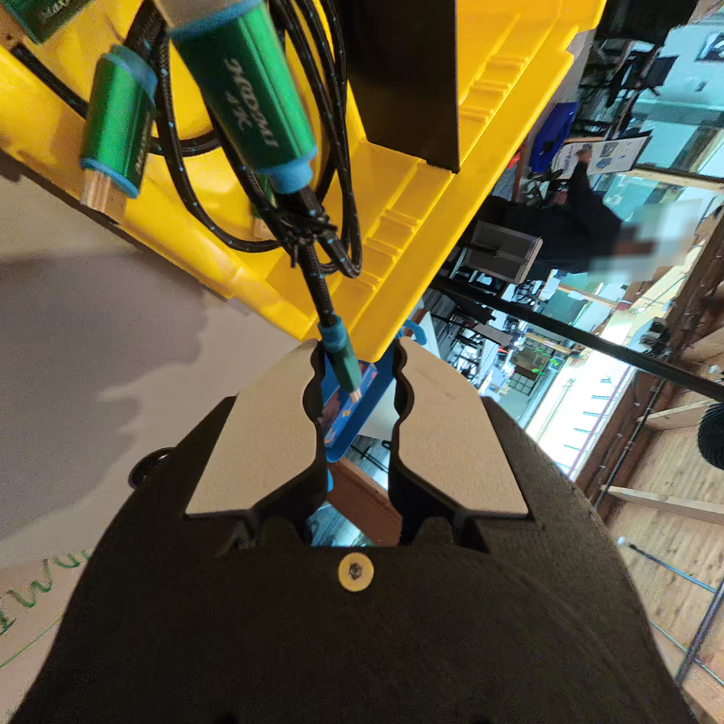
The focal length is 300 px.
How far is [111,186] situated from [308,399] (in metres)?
0.08

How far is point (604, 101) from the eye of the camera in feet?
14.92

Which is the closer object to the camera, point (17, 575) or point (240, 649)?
point (240, 649)

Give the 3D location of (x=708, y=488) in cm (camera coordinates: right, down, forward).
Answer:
(362.8, 132.4, 317.8)

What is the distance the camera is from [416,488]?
0.224 feet

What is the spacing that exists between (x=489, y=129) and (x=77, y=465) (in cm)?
33.1

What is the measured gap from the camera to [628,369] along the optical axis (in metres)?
4.96

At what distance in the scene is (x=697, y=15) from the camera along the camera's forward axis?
234.6 cm

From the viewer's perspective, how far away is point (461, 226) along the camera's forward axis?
190mm

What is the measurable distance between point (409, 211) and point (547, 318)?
1.12 metres

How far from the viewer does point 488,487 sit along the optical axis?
0.07 metres

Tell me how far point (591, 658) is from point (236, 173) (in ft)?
0.42

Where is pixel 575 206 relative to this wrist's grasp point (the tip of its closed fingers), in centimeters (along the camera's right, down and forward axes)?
(105.4, -75.8, 135.6)

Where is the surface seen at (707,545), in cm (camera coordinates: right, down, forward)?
(322.8, 171.7, 283.7)

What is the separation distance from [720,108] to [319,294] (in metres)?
7.90

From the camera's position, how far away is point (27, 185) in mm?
111

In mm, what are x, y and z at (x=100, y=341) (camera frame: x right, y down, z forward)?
(-133, -10, 154)

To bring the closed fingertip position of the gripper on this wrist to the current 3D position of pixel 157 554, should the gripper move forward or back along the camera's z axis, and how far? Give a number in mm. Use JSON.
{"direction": "back", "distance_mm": 89}

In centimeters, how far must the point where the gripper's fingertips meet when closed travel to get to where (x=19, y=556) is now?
23.0

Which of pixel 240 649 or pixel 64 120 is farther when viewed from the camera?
pixel 64 120

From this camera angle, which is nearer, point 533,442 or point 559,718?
point 559,718

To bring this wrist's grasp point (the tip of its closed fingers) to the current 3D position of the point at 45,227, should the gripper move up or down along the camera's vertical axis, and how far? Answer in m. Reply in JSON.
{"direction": "up", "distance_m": 0.045}

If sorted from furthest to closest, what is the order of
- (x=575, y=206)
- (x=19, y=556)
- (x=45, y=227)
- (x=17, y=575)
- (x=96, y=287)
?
(x=575, y=206) → (x=17, y=575) → (x=19, y=556) → (x=96, y=287) → (x=45, y=227)

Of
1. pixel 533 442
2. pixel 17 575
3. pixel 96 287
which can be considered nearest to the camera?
pixel 533 442

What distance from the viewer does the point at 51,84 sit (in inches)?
3.91

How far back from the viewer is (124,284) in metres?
0.15
